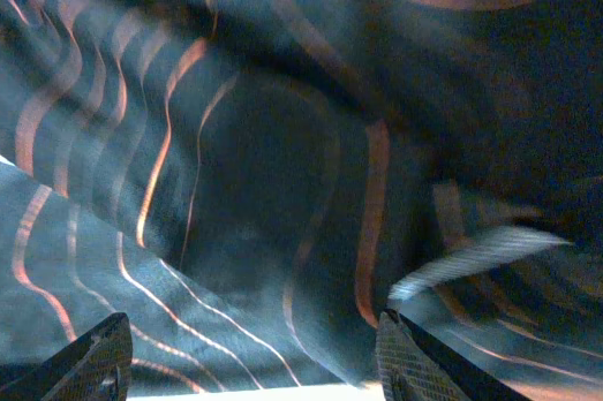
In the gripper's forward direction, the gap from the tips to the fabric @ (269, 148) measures 0.037 m.
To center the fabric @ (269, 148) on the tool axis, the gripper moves 0.005 m right and 0.040 m up.
